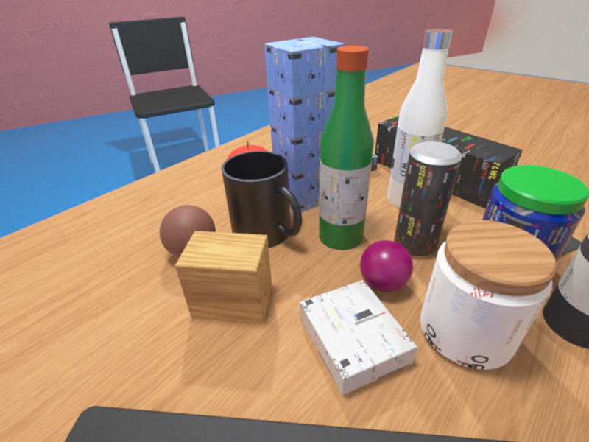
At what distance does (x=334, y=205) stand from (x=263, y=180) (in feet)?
0.292

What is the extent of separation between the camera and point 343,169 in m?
0.383

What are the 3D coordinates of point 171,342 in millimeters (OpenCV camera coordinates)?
(-121, 120, 347)

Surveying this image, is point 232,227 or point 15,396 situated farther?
point 232,227

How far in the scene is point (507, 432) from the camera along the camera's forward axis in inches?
10.72

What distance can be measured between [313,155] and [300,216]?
11.1cm

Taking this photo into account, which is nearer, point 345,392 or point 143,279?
point 345,392

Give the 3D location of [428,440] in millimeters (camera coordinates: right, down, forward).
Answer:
(99, 162, 259)

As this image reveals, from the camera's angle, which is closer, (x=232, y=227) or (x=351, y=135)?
(x=351, y=135)

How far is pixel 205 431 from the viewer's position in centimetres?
26.8

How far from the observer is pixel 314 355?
0.331 meters

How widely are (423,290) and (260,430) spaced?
0.743 ft

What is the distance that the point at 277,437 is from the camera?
26.3 cm

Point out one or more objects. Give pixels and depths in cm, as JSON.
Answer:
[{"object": "box", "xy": [301, 107], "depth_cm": 43.1}, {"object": "ball", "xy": [183, 227], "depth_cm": 40.3}, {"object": "block", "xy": [226, 275], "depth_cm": 32.6}, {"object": "jar", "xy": [486, 292], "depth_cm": 26.5}]

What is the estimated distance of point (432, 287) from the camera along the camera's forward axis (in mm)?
314

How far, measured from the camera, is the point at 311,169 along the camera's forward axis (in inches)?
19.25

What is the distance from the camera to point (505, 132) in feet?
2.428

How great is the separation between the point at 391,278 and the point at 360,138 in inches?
5.85
